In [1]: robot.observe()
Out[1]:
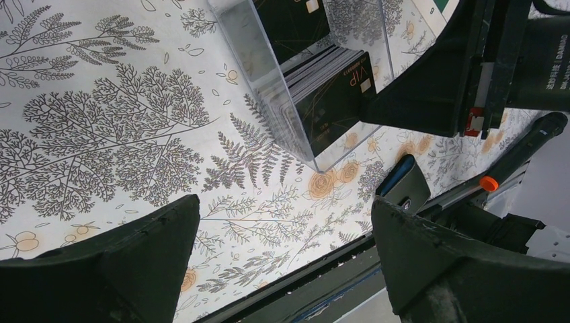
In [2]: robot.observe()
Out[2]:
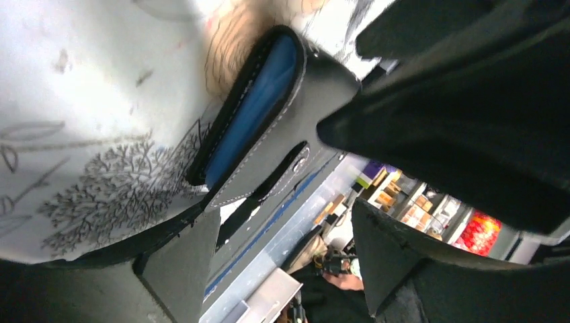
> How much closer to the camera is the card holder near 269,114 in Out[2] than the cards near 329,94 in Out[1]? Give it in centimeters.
11.5 cm.
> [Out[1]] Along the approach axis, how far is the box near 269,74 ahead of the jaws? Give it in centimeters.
12.0 cm.
